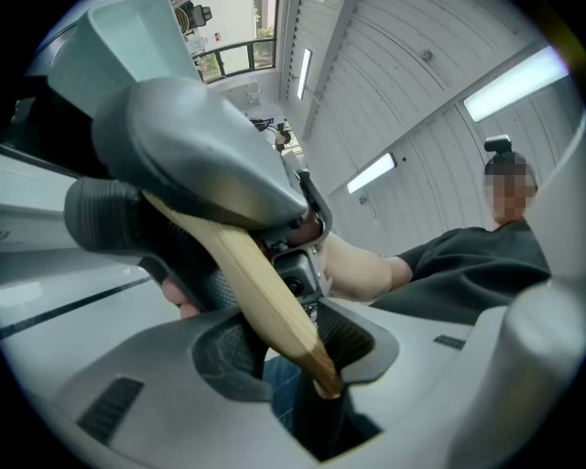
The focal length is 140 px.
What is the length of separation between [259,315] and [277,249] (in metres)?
0.071

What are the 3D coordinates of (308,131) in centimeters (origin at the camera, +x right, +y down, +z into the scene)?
(39.0, -272.6, 316.6)

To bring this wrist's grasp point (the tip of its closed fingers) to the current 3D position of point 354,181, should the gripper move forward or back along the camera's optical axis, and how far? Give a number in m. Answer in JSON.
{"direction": "forward", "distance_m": 2.063}

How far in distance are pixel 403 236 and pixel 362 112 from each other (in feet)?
6.980

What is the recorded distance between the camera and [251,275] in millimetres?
63

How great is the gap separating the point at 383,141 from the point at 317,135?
188.4 cm

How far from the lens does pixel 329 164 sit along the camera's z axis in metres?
3.053

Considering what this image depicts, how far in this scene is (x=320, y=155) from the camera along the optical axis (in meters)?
3.220

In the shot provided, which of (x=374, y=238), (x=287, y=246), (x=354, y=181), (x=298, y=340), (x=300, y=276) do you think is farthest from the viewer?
(x=374, y=238)

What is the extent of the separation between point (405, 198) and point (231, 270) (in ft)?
7.806

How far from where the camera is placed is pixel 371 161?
195.1 centimetres

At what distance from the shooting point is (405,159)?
1412mm

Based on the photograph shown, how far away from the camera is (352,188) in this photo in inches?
89.83

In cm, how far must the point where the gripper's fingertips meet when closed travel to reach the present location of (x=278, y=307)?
5.2

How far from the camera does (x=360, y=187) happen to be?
2.108 m

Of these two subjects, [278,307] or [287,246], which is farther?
[287,246]

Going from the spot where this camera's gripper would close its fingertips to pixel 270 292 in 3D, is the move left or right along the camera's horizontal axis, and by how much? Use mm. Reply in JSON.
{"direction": "left", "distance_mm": 19}

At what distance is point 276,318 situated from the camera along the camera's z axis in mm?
63

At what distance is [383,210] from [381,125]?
136.0 centimetres

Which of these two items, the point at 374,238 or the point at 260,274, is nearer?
the point at 260,274

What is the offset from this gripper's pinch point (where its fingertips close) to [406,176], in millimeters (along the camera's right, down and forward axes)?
(1542, -848, 1401)

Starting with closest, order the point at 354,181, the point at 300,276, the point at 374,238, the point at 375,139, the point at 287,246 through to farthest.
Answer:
the point at 300,276, the point at 287,246, the point at 375,139, the point at 354,181, the point at 374,238

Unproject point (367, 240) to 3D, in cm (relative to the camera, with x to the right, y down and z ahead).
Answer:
(167.2, 14.7, 289.3)

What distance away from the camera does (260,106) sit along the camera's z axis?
10.456 feet

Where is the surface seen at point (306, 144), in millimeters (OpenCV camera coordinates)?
(370, -2584, 3559)

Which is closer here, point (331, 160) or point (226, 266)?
point (226, 266)

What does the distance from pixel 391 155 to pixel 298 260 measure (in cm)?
192.6
